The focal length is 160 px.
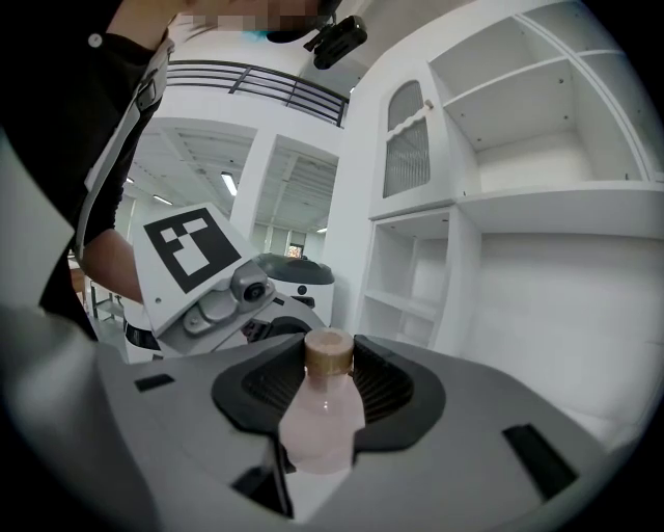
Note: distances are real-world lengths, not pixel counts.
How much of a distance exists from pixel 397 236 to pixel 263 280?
56.3 centimetres

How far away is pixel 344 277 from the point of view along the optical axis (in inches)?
46.94

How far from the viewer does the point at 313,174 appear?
254.8 cm

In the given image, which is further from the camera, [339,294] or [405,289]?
[339,294]

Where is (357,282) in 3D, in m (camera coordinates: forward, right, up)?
(1.031, 0.183, -0.123)

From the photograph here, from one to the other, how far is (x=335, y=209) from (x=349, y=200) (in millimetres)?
276

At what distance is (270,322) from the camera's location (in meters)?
0.120

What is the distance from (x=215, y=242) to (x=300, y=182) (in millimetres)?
3272

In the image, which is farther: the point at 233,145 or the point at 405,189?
the point at 233,145

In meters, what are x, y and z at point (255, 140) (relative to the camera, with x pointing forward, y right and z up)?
(1.309, -0.782, 1.294)

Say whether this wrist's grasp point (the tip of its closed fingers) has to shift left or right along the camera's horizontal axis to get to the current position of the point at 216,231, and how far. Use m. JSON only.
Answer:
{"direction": "left", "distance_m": 0.078}

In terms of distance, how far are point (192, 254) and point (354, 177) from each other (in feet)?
4.740

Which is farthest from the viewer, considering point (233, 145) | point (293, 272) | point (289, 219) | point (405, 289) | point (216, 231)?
point (289, 219)

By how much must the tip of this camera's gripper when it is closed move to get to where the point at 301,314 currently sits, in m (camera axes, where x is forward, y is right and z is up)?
(0.039, -0.021, 0.004)

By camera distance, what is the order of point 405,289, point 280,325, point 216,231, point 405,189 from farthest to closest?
point 405,289
point 405,189
point 280,325
point 216,231

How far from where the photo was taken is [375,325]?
0.557 meters

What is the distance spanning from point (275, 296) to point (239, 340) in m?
0.052

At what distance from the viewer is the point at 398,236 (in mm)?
569

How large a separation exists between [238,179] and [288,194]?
1.199 meters

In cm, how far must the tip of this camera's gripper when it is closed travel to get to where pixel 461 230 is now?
37.8

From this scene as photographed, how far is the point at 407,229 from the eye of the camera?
1.633 feet

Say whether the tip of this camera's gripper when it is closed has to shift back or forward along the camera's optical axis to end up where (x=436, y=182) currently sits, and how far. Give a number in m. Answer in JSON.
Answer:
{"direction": "forward", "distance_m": 0.200}

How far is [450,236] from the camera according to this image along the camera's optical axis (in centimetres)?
28.6

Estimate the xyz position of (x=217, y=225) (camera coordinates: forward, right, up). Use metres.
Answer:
(0.104, -0.087, 0.029)

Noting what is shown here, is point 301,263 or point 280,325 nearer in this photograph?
point 280,325

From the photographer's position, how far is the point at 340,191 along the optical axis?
4.918ft

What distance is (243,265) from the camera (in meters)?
0.109
